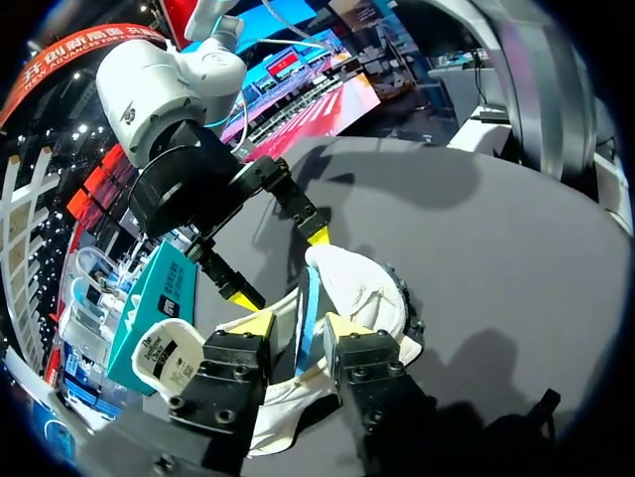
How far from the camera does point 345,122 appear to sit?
2364 mm

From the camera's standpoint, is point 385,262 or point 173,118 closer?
point 173,118

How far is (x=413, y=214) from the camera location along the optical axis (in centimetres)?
24.9

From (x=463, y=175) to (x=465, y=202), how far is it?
54mm

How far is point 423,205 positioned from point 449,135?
1834 mm

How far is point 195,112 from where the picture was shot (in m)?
0.154

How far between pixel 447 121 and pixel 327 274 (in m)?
2.320

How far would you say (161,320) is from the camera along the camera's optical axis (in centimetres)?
32.1

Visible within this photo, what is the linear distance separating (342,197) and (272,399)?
1.085 ft

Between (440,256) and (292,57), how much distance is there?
2883mm

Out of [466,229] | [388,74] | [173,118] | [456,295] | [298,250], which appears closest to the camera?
[173,118]

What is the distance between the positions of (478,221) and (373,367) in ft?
0.691

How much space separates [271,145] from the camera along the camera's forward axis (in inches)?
86.42

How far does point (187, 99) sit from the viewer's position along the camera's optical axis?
134mm

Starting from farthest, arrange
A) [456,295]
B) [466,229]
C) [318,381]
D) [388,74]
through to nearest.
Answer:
[388,74]
[466,229]
[456,295]
[318,381]

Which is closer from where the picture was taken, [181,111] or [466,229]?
[181,111]

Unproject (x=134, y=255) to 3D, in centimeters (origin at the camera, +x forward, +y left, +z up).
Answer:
(335.6, 381.2, -38.9)

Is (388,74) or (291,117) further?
(388,74)

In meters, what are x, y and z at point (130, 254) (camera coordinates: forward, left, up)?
(3.443, 4.070, -0.383)

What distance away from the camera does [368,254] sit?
25.5 centimetres

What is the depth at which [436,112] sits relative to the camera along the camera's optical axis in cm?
176.5

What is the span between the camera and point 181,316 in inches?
15.17

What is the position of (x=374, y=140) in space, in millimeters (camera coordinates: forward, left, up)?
(438, -150, 227)
